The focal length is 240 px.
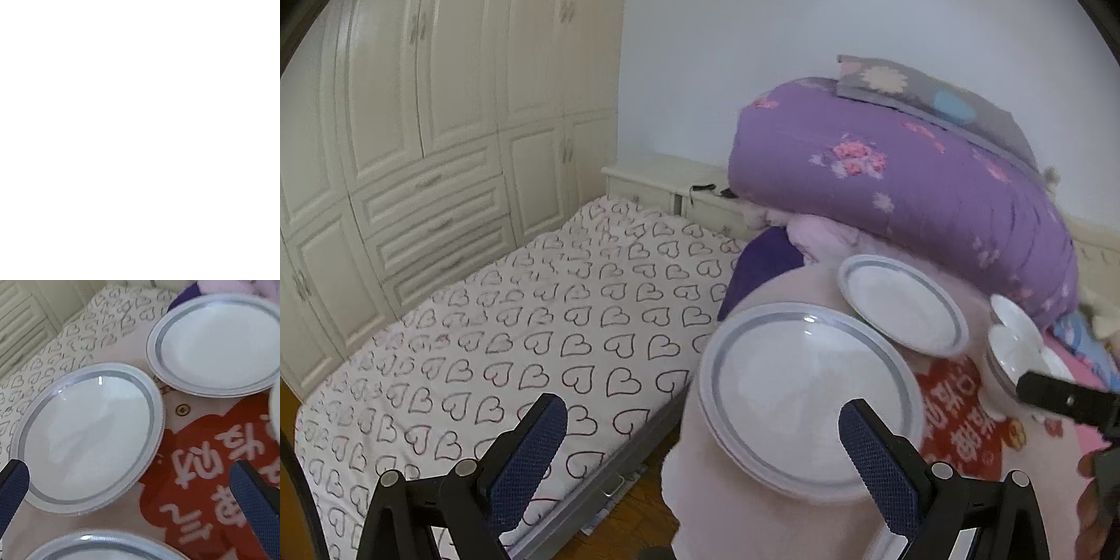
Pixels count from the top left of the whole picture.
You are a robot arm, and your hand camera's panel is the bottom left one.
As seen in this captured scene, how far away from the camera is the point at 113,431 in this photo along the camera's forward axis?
0.272 m

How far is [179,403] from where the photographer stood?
26.2 cm

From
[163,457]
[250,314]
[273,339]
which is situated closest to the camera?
[163,457]

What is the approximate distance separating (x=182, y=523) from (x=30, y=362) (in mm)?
1302

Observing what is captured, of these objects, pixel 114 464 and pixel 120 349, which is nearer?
pixel 114 464

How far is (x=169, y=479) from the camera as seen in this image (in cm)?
21.9

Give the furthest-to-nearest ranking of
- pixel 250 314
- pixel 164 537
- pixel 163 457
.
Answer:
pixel 250 314, pixel 163 457, pixel 164 537

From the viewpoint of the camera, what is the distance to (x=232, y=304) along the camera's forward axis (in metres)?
0.301

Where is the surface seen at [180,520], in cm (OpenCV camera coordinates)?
(3.5, 8.8, 19.4)

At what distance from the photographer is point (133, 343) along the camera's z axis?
13.70 inches

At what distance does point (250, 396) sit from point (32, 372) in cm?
119.0

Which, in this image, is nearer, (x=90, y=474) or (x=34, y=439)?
(x=90, y=474)

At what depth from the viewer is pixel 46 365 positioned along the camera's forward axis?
3.820 ft

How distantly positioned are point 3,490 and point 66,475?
0.610 feet

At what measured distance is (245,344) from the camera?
0.277 m

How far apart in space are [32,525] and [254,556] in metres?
0.230

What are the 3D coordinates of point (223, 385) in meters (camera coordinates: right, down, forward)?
(0.093, -0.037, 0.255)

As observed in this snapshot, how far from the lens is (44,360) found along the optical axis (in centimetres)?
119.7

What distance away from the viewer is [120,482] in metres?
0.207

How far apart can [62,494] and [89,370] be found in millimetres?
159

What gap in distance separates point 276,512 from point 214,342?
26.8 cm

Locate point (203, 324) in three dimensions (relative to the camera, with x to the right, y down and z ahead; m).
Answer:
(0.094, -0.136, 0.321)

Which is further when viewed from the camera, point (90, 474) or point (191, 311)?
point (191, 311)
